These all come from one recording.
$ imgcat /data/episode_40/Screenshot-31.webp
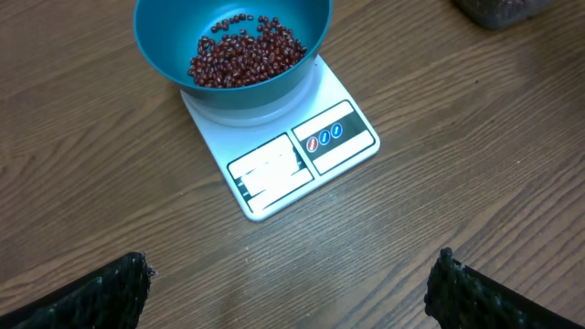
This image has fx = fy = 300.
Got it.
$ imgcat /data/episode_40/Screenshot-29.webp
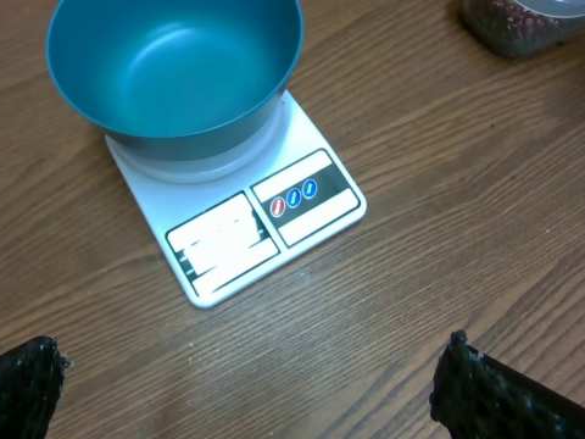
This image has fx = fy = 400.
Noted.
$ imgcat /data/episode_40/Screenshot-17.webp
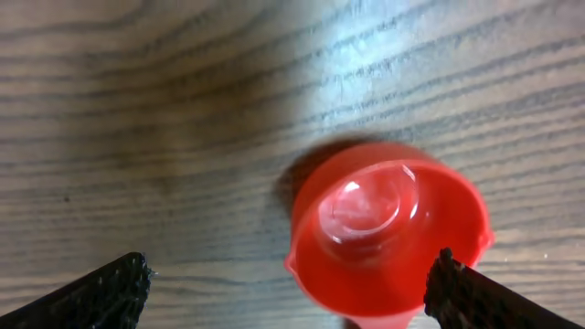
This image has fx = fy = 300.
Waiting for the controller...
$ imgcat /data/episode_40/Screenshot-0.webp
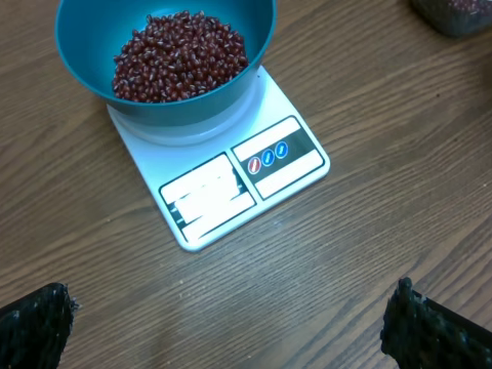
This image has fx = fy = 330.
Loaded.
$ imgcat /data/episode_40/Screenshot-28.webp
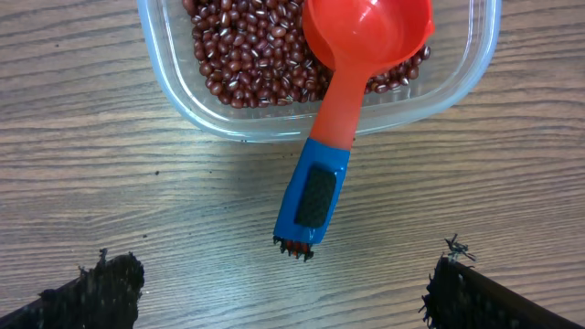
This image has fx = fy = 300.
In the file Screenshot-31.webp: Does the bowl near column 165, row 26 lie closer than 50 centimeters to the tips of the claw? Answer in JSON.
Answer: {"result": true}
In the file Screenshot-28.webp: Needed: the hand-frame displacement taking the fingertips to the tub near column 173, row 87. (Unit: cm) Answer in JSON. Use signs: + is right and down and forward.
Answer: {"right_cm": -5.2, "down_cm": -4.7, "forward_cm": 6.2}
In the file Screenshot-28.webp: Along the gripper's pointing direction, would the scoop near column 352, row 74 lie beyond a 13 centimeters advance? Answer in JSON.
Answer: {"result": false}
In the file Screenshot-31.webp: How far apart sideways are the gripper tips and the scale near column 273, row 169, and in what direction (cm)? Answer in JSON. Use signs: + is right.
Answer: {"right_cm": -1.9}
